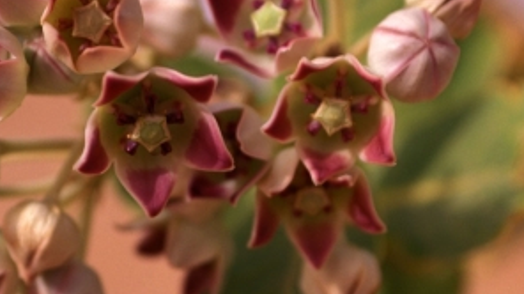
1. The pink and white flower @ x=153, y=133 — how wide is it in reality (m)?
0.020
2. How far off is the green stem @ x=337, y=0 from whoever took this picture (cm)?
25.8
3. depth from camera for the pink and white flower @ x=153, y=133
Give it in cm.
22.7
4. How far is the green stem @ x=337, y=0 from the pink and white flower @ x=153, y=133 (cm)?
5.0
